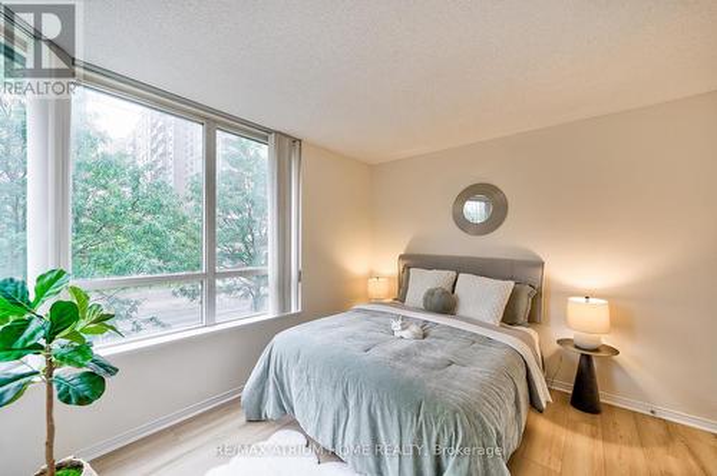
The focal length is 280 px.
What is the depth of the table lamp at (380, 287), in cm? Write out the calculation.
Edges: (379, 276), (379, 301)
Physical span ≈ 31.6 cm
Span in the image = 301 - 276 = 25 px
Depth = focal length × physical span / span in the image = 280 × 31.6 / 25 = 353.9 cm
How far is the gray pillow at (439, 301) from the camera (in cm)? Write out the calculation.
Edges: (422, 300), (456, 300)
Physical span ≈ 31.1 cm
Span in the image = 456 - 422 = 34 px
Depth = focal length × physical span / span in the image = 280 × 31.1 / 34 = 256.1 cm
